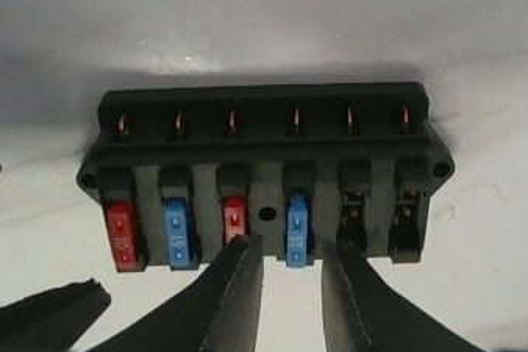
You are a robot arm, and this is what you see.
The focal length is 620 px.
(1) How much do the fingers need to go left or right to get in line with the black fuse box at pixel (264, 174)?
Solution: Around 0.2 inches to the left.
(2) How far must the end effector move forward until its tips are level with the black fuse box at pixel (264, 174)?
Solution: The black fuse box at pixel (264, 174) is 0.9 inches ahead.
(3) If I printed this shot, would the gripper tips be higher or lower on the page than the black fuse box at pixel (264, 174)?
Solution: The gripper tips are lower in the shot.
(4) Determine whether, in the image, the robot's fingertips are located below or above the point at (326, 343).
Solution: The robot's fingertips appear above the point at (326, 343) in the image.
